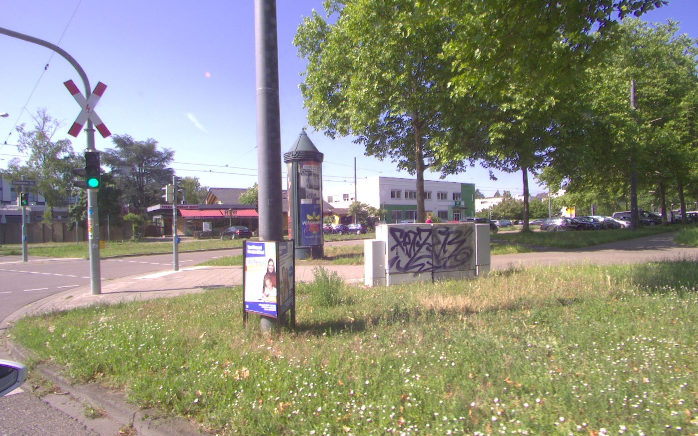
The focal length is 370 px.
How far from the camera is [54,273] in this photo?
40.9ft

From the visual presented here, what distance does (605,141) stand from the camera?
24484mm

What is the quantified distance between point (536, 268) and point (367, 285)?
503 cm

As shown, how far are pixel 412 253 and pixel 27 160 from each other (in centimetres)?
4651

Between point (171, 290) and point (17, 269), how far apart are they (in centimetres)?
918

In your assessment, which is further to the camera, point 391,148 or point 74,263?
point 391,148

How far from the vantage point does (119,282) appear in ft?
34.1

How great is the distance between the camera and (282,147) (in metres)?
4.81

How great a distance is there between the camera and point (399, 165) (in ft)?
81.5

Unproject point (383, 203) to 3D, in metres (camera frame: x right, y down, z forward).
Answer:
(6.41, -2.60, 66.90)

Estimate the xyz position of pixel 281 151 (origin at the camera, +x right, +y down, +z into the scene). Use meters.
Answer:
(-0.85, -0.81, 4.70)

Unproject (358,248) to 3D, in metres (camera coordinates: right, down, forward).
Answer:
(0.53, 1.52, 18.89)

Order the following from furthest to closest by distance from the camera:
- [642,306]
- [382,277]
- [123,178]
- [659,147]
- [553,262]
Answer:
[123,178], [659,147], [553,262], [382,277], [642,306]

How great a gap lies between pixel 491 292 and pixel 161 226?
159 feet

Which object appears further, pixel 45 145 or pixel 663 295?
pixel 45 145

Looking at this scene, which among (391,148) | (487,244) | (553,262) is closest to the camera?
(487,244)

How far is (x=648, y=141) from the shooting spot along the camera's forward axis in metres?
27.1

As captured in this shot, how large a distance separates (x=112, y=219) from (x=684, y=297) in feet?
152

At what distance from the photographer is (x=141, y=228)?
2010 inches

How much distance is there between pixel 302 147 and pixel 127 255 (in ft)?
33.7

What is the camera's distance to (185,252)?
1956 centimetres

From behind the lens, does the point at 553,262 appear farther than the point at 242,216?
No

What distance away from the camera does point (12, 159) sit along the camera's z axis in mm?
37488
